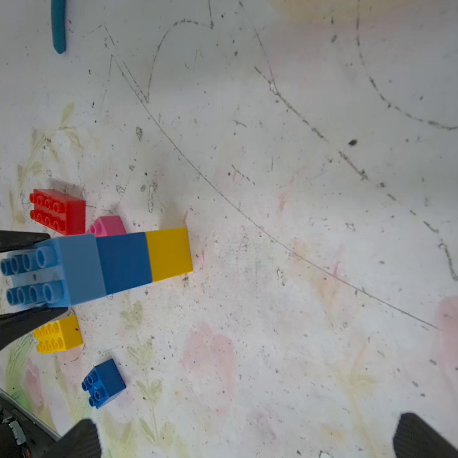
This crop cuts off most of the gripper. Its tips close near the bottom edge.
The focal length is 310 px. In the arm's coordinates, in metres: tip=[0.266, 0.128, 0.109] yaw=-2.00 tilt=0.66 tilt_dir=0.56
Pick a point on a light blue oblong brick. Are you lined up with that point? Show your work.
Light blue oblong brick: pixel (73, 267)
Going straight down, the gripper lands at: (339, 335)
Gap right in the picture ≈ -0.104 m
Gap up in the picture ≈ 0.038 m
Picture right, in the arm's axes = (cos(yaw), sin(yaw)) = (cos(-2.00), sin(-2.00)) = (-0.416, -0.909)
Picture up, in the arm's axes = (-sin(yaw), cos(yaw)) = (0.909, -0.416)
Move = gap right · picture right + gap up · picture up = -0.104 · (-0.416, -0.909) + 0.038 · (0.909, -0.416) = (0.078, 0.079) m
New position = tip + move = (0.266, 0.128) + (0.078, 0.079) = (0.344, 0.207) m
Distance to move = √(0.078² + 0.079²) = 0.111 m
Lined up (within 0.02 m)? 0.111 ≥ 0.02, so no
